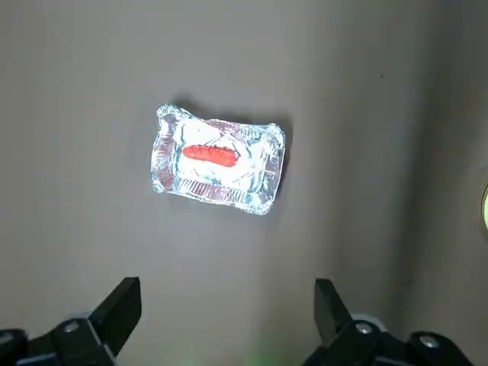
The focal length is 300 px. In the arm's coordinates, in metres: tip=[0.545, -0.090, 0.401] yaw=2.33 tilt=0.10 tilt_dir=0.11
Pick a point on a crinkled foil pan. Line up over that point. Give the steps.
Crinkled foil pan: at (268, 178)
Spot straight below the gripper: (257, 171)
Offset right in the image ≈ 0.021 m
Offset up in the image ≈ -0.010 m
Image right, in the arm's axes = (cos(yaw), sin(yaw)) = (cos(2.33), sin(2.33)) = (-0.688, 0.725)
Image up, in the arm's axes = (-sin(yaw), cos(yaw)) = (-0.725, -0.688)
Move = offset right · image right + offset up · image up = 0.021 · (-0.688, 0.725) + (-0.010) · (-0.725, -0.688) = (-0.007, 0.022) m
Target = tip + move = (0.545, -0.090) + (-0.007, 0.022) = (0.538, -0.068) m
Length of the move = √((-0.007)² + 0.022²) = 0.023 m
Lined up before the move (within 0.02 m)? 0.023 ≥ 0.02, so no
